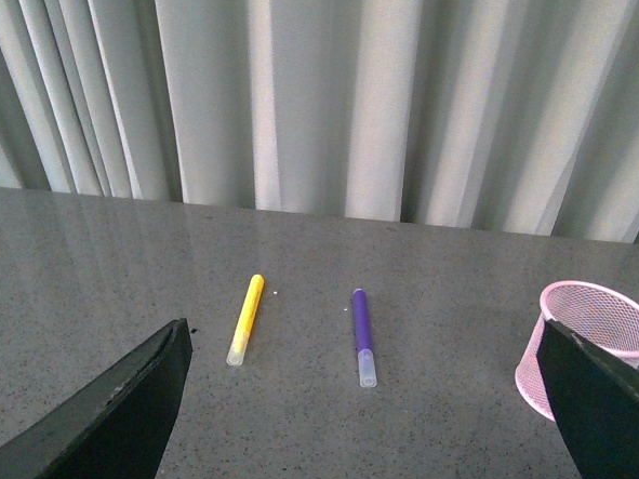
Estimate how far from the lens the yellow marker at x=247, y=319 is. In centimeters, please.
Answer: 45.7 cm
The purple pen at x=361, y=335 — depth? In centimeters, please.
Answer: 44.7 cm
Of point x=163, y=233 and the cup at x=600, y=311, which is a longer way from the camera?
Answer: Point x=163, y=233
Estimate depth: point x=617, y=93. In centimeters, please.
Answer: 59.0 cm
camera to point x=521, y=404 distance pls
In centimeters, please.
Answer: 38.8 cm
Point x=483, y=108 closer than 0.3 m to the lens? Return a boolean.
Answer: False
